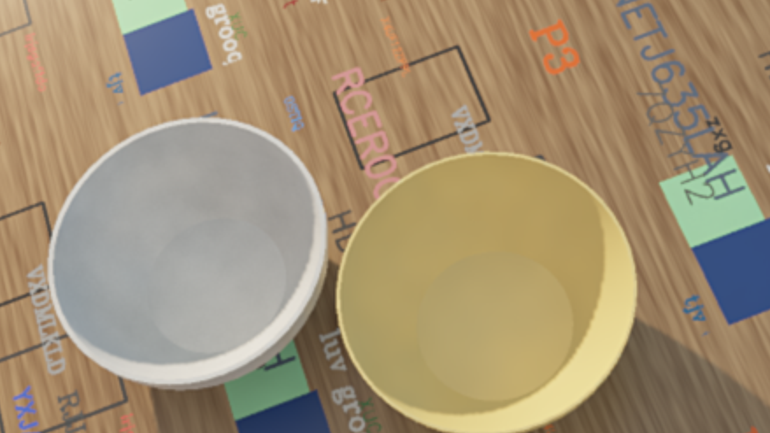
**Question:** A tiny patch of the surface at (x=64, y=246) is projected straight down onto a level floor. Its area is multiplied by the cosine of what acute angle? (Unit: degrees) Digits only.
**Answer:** 81

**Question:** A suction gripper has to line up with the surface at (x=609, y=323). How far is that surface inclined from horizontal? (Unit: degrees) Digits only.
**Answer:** 58

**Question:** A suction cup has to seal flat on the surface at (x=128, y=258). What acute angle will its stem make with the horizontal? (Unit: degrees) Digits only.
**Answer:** 44

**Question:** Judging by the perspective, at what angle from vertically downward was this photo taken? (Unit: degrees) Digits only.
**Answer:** 25

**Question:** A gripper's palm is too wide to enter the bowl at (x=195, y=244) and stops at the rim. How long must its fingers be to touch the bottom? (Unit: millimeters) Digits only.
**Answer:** 47

